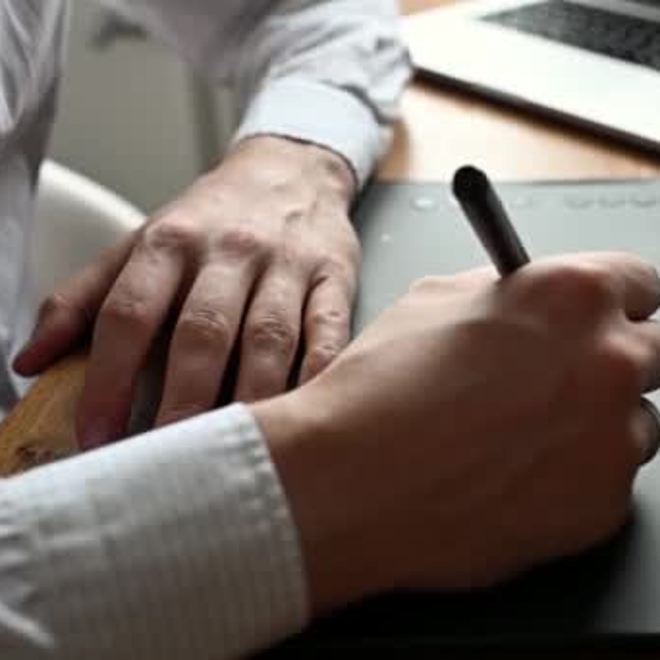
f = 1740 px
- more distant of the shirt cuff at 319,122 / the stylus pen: the shirt cuff
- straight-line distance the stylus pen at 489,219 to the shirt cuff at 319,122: 11.8 inches
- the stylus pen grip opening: 0.5 inches
